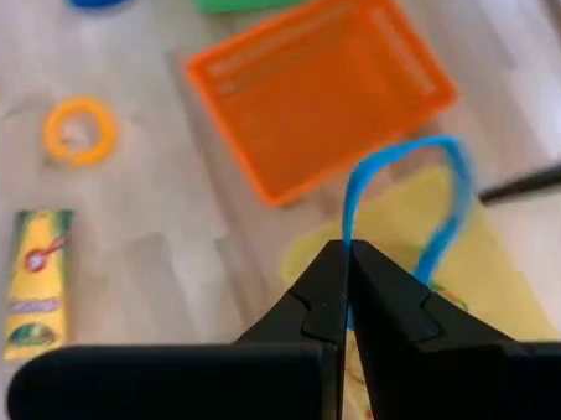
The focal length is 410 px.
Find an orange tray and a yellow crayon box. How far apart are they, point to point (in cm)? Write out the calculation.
Orange tray: at (326, 83), depth ≈ 32.5 cm
Yellow crayon box: at (35, 337), depth ≈ 25.1 cm
Offset in the image plane ≈ 25.6 cm
Depth offset = 32.5 - 25.1 = 7.4 cm
Straight-line distance = √(offset in the image plane² + depth offset²) = √(25.6² + 7.4²) = 26.6 cm
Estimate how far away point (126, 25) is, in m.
0.321
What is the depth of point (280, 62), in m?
0.312
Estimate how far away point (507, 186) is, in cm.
32.6
